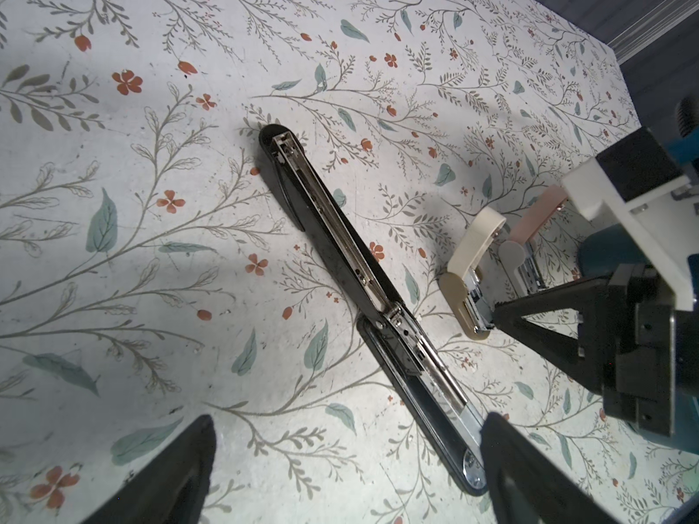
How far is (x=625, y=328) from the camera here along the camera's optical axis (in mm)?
170

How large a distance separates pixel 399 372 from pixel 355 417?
4.2 centimetres

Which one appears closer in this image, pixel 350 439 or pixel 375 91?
pixel 350 439

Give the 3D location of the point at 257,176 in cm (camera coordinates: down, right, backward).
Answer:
(-5.7, -6.6, -21.1)

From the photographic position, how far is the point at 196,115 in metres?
0.202

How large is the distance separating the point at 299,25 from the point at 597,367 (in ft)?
1.095

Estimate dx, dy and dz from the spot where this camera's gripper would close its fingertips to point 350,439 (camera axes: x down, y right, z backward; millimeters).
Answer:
(58, 2, -99)

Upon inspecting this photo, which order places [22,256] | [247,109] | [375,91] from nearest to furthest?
1. [22,256]
2. [247,109]
3. [375,91]

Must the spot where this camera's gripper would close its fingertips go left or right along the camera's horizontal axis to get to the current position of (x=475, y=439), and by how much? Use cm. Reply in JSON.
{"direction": "right", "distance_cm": 8.6}

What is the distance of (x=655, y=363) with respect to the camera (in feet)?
0.483

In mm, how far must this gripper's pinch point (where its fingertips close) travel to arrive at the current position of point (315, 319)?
112

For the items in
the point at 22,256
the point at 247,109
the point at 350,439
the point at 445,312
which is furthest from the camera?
the point at 445,312

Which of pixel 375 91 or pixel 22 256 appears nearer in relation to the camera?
pixel 22 256

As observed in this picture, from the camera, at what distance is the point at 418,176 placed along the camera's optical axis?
28.1 centimetres

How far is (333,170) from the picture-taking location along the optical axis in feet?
0.789

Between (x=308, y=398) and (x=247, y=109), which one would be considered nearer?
(x=308, y=398)

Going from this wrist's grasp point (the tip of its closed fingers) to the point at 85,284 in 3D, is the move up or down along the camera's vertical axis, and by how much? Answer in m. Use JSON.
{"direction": "up", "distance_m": 0.040}

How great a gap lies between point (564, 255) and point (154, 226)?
41.6cm

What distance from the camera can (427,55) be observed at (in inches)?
13.17

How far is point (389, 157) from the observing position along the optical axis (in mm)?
271

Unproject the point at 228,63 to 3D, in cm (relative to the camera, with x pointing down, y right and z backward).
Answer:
(-14.0, -9.2, -22.2)

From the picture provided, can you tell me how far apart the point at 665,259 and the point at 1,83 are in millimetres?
367

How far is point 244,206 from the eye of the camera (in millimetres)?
201

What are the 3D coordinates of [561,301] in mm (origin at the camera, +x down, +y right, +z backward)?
(25, 140, -196)

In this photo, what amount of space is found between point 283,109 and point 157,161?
0.100 metres

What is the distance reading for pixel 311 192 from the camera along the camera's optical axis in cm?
19.5

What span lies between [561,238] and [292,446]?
0.370 metres
